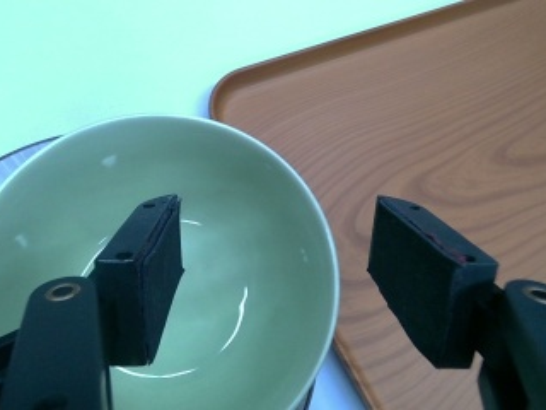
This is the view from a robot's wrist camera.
The point at (321, 260) and the point at (480, 29): which one is nearer to the camera?
=> point at (321, 260)
The bowl at (229, 251) and the point at (65, 251): which one is nearer to the camera?
=> point at (65, 251)
The point at (79, 245) and the point at (507, 164): which one is nearer to the camera?
=> point at (79, 245)
The point at (429, 315) and the point at (275, 158): which one is nearer to the camera?
=> point at (429, 315)
